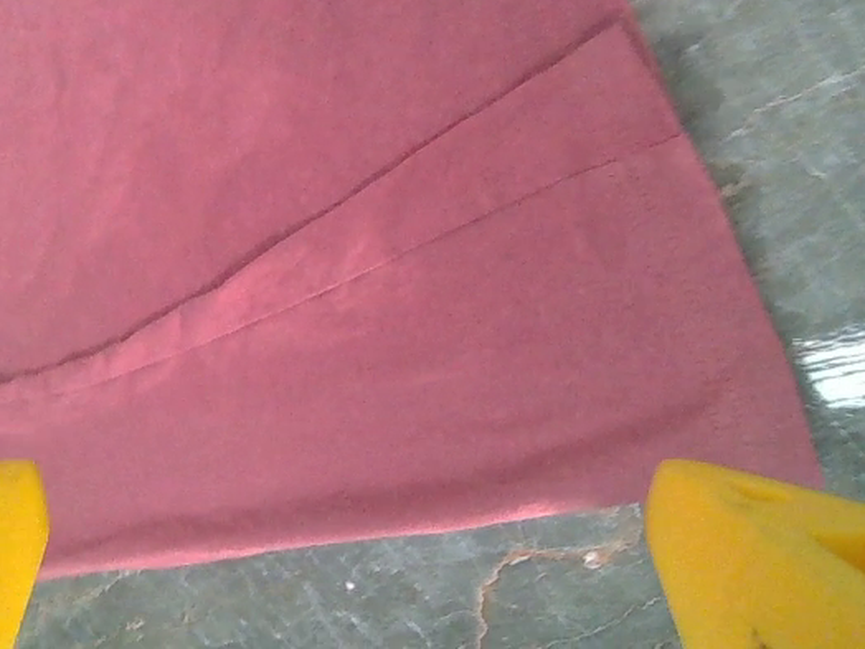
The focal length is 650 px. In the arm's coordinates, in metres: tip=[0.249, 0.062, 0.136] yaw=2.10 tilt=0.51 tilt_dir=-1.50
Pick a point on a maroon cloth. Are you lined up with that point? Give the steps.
Maroon cloth: pixel (264, 195)
Going straight down, the gripper lands at: (522, 278)
Error right in the image ≈ -0.091 m
Error up in the image ≈ 0.020 m
Image right, in the arm's axes = (cos(yaw), sin(yaw)) = (cos(2.10), sin(2.10)) = (-0.505, 0.863)
Image up, in the arm's axes = (-sin(yaw), cos(yaw)) = (-0.863, -0.505)
Move = error right × image right + error up × image up = -0.091 × (-0.505, 0.863) + 0.020 × (-0.863, -0.505) = (0.029, -0.089) m
Target = tip + move = (0.249, 0.062) + (0.029, -0.089) = (0.278, -0.027) m
Distance to move = √(0.029² + (-0.089)²) = 0.094 m
Lined up (within 0.02 m)? 0.094 ≥ 0.02, so no
